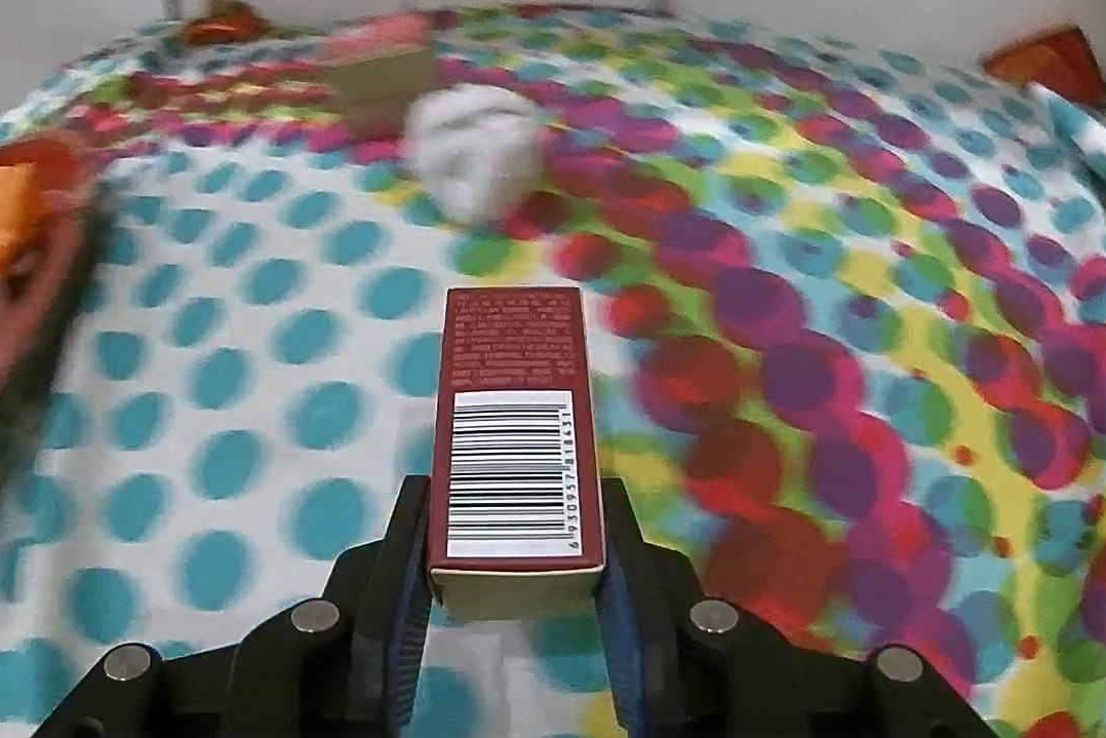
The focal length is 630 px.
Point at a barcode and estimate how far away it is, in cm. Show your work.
Pixel: (515, 483)
Endpoints: (449, 474), (578, 474)
Apparent size = 578 - 449 = 129 px
True size ≈ 2.1 cm
Depth = focal length * true size / apparent size = 630 * 2.1 / 129 = 10.3 cm
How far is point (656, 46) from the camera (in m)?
0.31
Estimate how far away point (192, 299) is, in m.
0.22
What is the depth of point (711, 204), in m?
0.22
